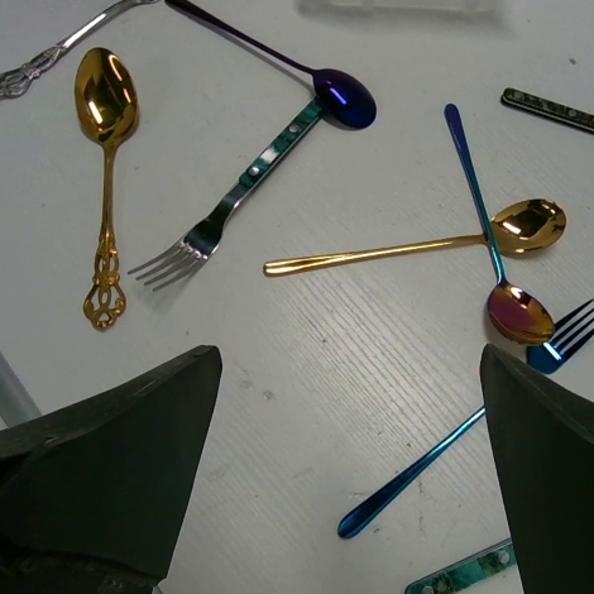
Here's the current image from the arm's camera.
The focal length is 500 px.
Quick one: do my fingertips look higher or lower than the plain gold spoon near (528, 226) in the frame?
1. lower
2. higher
1.

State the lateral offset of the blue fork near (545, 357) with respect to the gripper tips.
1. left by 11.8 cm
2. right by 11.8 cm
2.

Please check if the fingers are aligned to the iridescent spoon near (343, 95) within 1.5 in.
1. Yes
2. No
2.

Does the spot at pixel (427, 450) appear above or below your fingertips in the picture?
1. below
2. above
1.

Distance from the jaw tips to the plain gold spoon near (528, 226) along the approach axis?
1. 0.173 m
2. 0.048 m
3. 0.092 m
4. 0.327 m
1.

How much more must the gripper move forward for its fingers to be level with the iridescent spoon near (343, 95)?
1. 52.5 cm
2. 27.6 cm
2.

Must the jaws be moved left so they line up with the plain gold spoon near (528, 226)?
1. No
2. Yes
1.

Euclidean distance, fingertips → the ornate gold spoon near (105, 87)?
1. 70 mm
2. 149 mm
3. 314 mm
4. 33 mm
3.

